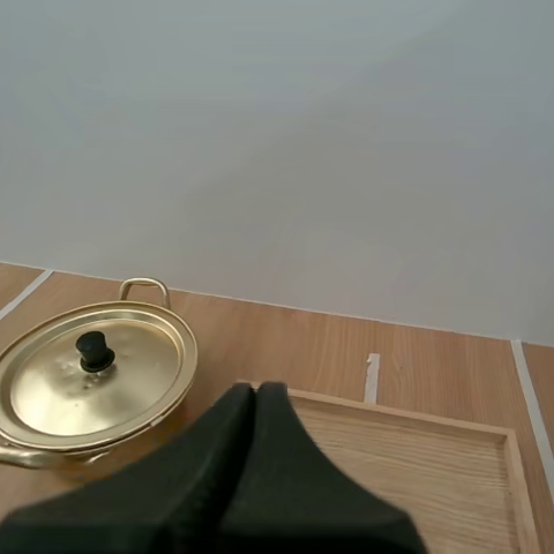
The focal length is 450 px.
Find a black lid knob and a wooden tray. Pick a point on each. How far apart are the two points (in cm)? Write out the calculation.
Black lid knob: pixel (96, 357), depth ≈ 36.3 cm
Wooden tray: pixel (453, 472), depth ≈ 38.0 cm
Difference across the image ≈ 31.4 cm
Depth difference = 38.0 - 36.3 = 1.7 cm
Straight-line distance = sqrt(difference across the image^2 + depth difference^2) = sqrt(31.4^2 + 1.7^2) = 31.4 cm
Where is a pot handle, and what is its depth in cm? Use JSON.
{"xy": [146, 282], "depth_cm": 45.2}
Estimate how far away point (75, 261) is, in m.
0.60
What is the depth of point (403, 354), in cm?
50.7
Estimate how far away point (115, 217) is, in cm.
54.2
